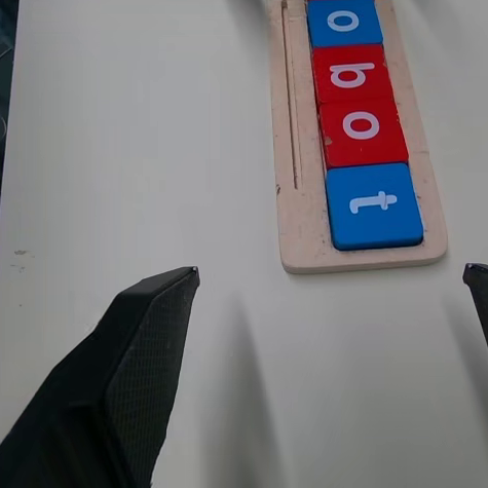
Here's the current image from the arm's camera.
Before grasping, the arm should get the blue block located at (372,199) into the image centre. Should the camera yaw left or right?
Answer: right
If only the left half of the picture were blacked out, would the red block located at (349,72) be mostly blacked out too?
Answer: no
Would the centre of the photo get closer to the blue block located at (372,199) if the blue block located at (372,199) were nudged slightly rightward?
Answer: no
